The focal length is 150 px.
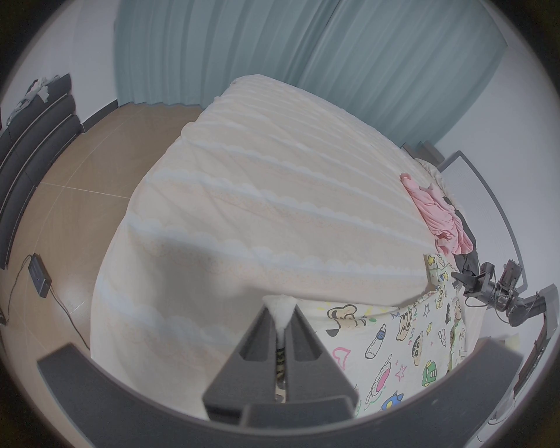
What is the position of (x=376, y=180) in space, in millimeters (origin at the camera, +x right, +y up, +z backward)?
(244, 109, -333)

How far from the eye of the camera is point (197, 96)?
3.116 ft

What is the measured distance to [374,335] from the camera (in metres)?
0.108

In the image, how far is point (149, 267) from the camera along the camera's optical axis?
103 millimetres

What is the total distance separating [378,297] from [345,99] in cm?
140.0

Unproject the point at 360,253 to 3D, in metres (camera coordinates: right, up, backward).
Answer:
(0.111, -0.041, -0.189)

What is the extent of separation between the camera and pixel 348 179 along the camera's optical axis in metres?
0.279

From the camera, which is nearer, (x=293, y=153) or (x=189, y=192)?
(x=189, y=192)

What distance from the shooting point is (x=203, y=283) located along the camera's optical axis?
11.3 centimetres

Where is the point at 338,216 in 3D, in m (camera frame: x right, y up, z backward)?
(0.085, 0.010, -0.210)

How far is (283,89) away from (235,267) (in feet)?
2.515

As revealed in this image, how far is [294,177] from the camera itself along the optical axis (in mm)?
221

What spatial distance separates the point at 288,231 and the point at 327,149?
254mm

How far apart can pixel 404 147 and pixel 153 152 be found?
227.9 cm

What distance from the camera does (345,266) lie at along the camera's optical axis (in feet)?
0.559

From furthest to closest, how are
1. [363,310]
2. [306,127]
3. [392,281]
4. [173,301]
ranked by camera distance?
[306,127]
[392,281]
[363,310]
[173,301]

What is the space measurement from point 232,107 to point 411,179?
23.72 inches

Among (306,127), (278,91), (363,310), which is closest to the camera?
(363,310)

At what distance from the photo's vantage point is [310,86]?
2.874ft

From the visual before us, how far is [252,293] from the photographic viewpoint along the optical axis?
0.398 ft

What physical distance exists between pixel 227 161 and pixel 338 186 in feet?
0.609

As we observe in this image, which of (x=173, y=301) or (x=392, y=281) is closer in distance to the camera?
(x=173, y=301)

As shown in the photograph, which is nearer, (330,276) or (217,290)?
(217,290)
